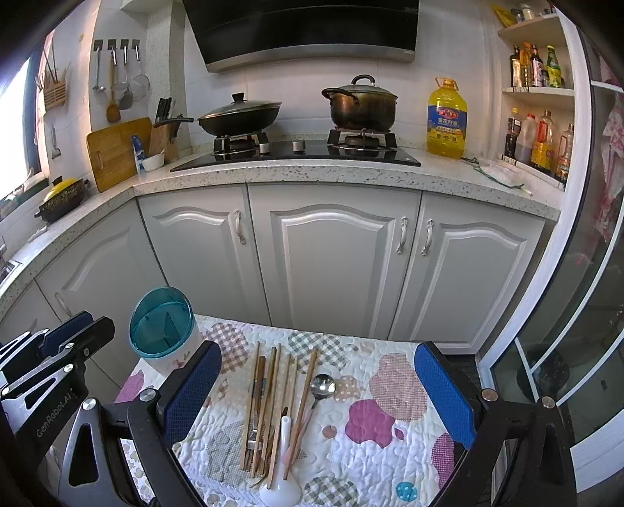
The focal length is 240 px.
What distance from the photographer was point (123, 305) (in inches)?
25.34

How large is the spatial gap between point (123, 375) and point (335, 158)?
1008mm

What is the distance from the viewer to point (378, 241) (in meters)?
0.63

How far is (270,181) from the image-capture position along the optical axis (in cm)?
56.9

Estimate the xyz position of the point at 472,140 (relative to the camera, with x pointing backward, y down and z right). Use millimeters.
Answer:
(-803, -634, 730)

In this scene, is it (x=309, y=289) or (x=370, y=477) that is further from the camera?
(x=309, y=289)

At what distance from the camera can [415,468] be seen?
0.24 meters

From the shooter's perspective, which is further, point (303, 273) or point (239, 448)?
point (303, 273)

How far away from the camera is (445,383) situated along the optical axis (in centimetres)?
7.8

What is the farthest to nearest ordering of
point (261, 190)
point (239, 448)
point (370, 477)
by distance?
point (261, 190) → point (239, 448) → point (370, 477)

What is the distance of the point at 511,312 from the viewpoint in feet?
2.25

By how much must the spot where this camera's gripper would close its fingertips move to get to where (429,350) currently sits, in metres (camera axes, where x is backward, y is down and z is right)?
(0.032, -0.003, 0.051)

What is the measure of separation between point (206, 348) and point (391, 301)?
718 millimetres

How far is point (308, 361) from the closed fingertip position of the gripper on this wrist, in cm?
29.7

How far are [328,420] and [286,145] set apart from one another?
2.824 ft

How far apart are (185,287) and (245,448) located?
769 millimetres

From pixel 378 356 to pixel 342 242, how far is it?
0.34 meters

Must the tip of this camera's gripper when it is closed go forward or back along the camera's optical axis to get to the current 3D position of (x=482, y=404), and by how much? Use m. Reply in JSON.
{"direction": "back", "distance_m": 0.070}

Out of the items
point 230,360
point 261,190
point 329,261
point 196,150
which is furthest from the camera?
point 196,150

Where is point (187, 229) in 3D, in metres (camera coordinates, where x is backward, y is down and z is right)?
(-0.697, -0.155, -0.418)

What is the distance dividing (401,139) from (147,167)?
1139 mm

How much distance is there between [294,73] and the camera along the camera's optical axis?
78.5 centimetres

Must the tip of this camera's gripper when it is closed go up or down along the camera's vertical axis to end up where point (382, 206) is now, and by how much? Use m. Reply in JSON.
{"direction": "up", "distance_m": 0.211}

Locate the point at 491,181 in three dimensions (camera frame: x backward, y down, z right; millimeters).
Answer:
(-513, -276, 510)

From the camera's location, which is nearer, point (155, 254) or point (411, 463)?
point (411, 463)

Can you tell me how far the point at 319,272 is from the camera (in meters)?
0.72

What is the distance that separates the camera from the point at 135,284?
0.70 meters
